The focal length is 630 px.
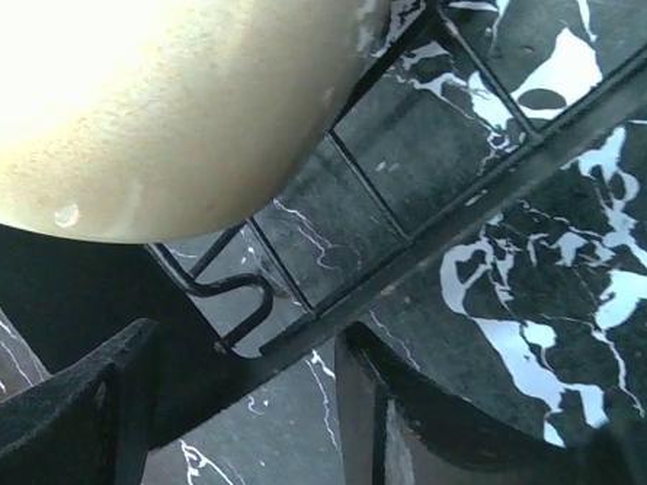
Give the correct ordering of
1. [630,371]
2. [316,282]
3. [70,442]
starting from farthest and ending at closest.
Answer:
[316,282] → [630,371] → [70,442]

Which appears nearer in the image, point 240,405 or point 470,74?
point 470,74

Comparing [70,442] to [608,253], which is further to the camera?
[608,253]

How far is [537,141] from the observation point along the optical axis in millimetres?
149

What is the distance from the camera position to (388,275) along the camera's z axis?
0.177 meters

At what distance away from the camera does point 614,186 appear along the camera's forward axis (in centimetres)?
14.5

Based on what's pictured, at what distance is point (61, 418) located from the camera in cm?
8.2

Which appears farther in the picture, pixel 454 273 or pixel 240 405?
pixel 240 405

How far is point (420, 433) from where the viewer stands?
0.263 feet

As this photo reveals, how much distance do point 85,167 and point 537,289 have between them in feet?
0.387

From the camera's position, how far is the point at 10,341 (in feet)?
0.966

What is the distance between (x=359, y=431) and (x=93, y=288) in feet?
0.270

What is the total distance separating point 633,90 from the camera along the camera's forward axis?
0.448 ft

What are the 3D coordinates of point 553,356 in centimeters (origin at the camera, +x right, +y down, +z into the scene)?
(5.9, 2.9, 16.6)

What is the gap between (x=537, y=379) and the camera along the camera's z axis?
0.558ft

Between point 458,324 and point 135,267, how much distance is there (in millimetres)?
89

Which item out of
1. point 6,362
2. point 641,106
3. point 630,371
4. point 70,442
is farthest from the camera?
point 6,362

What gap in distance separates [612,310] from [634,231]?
0.020 m

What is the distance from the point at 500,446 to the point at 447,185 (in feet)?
0.317

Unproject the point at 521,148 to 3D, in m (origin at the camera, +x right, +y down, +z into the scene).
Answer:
(0.046, -0.022, 0.151)

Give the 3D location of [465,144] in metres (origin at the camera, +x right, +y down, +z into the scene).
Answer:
(0.034, -0.024, 0.157)

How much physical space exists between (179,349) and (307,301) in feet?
0.145

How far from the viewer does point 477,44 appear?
14.8 centimetres
